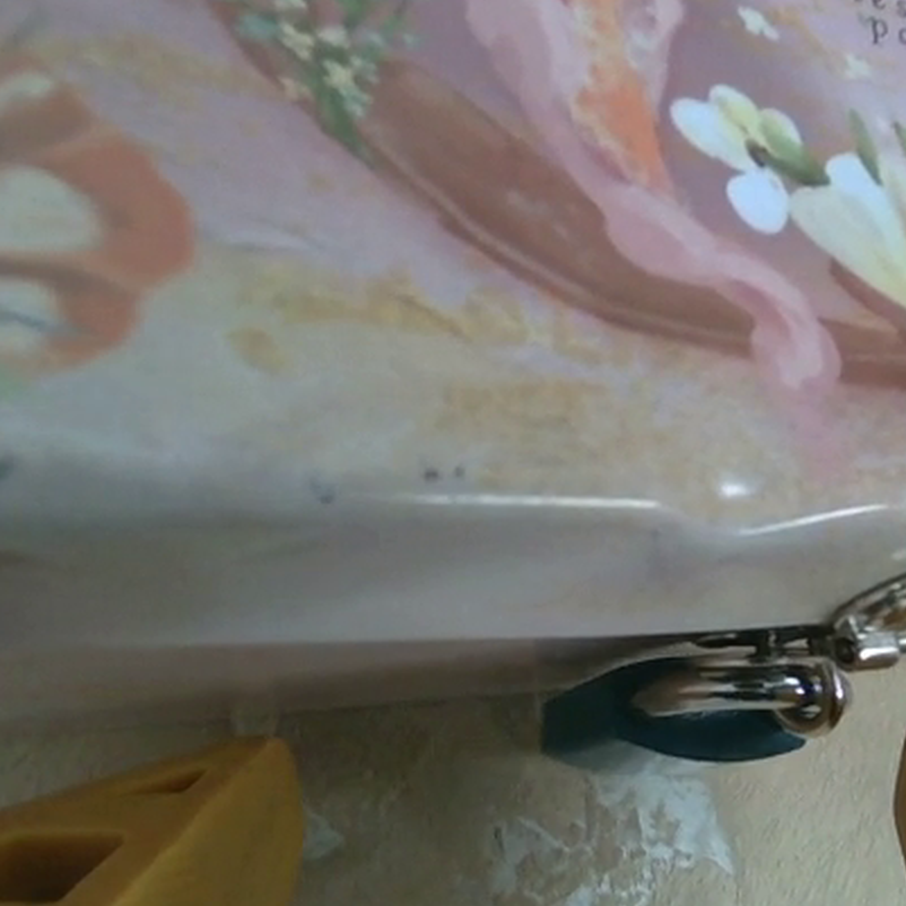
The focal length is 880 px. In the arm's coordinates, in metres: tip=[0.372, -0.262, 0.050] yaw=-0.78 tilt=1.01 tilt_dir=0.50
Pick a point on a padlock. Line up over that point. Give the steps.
Padlock: at (694, 703)
Where the gripper would land: (485, 798)
Error right in the image ≈ 0.006 m
Error up in the image ≈ 0.004 m
Image right, in the arm's axes = (cos(yaw), sin(yaw)) = (cos(-0.78), sin(-0.78)) = (0.711, -0.703)
Image up, in the arm's axes = (-sin(yaw), cos(yaw)) = (0.703, 0.711)
Move = error right × image right + error up × image up = 0.006 × (0.711, -0.703) + 0.004 × (0.703, 0.711) = (0.007, -0.001) m
Goal = tip + move = (0.372, -0.262) + (0.007, -0.001) = (0.379, -0.263) m
Length of the move = √(0.007² + (-0.001)²) = 0.007 m
Lined up to begin with (within 0.02 m)? 0.007 < 0.02, so yes
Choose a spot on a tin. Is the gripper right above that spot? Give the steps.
Tin: at (547, 247)
Where the gripper would land: (485, 798)
Error right in the image ≈ -0.027 m (measured in the arm's xy plane; from this camera angle, the point appears right of the landing spot)
Error up in the image ≈ 0.021 m
Image right, in the arm's axes = (cos(yaw), sin(yaw)) = (cos(-0.78), sin(-0.78)) = (0.711, -0.703)
Image up, in the arm's axes = (-sin(yaw), cos(yaw)) = (0.703, 0.711)
Move = error right × image right + error up × image up = -0.027 × (0.711, -0.703) + 0.021 × (0.703, 0.711) = (-0.004, 0.034) m
Goal = tip + move = (0.372, -0.262) + (-0.004, 0.034) = (0.368, -0.228) m
Length of the move = √((-0.004)² + 0.034²) = 0.034 m
Lined up (within 0.02 m)? 0.034 ≥ 0.02, so no
